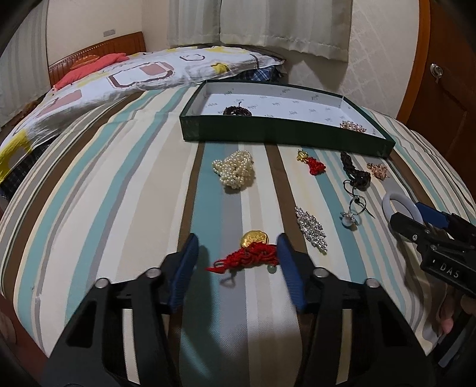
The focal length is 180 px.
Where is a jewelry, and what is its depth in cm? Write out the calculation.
Position in the image: (311, 229)
Opposite edges: (303, 234), (320, 223)
Span in the image = sqrt((320 - 303)^2 + (234 - 223)^2) = 20 px
Physical span ≈ 1.6 cm
Depth = focal length * physical span / span in the image = 180 * 1.6 / 20 = 14.4 cm
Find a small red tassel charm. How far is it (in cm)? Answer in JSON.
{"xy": [316, 167], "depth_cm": 18.9}
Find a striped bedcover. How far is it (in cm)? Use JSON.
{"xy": [118, 192], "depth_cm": 15.8}
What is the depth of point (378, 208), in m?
0.159
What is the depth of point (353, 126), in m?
0.261
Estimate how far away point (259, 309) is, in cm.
9.8
